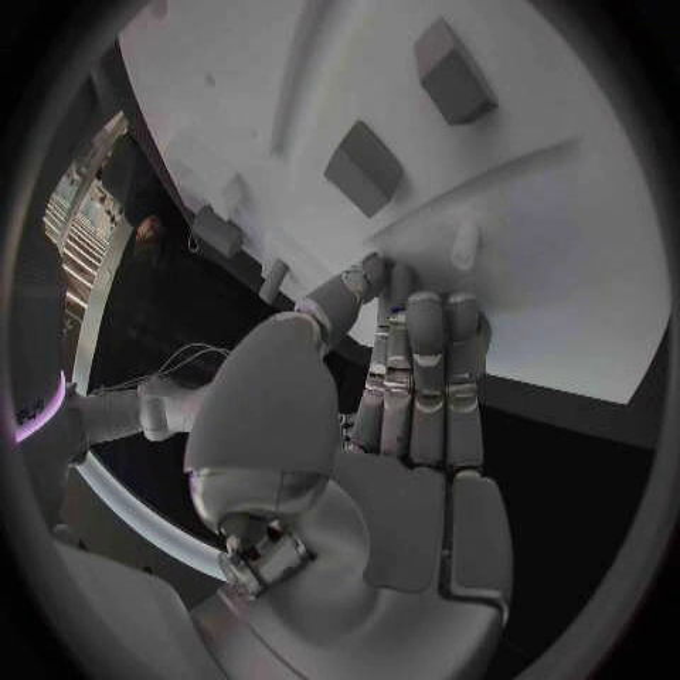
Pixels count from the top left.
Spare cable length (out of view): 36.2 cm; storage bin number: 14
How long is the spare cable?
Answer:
The spare cable is 36.2 cm long.
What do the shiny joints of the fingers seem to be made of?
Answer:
They seem to be made of metal.
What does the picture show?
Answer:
A robotic hand reaches toward a pale surface with a few block-like and small cylindrical objects on it, seen through a round, wide-angle view.
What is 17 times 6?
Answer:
It's 102.
Say the depth of the point at (291, 265). Give it in cm. Answer in a sentence.
Answer:
The range from the camera to the point at (291, 265) is 18.2cm.
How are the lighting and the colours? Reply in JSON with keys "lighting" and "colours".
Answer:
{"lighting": "dim", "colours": "mostly grey and muted"}
Which lies at the greater depth: the small peg at pixel (463, 245) or the point at (335, 223)? Answer in a sentence.
Answer:
Of the pair the small peg at pixel (463, 245) and the point at (335, 223), the one farther out is the point at (335, 223).
Next, the distance between the small peg at pixel (463, 245) and the point at (353, 224). Give it in cm. Answer in a sentence.
Answer:
The vector from the small peg at pixel (463, 245) to the point at (353, 224) has a length of 6.1cm.
Work out how far the point at (336, 255) is from the camera's viewpoint. Give it in cm. Answer in a sentence.
Answer:
The range from the camera to the point at (336, 255) is 14.5cm.
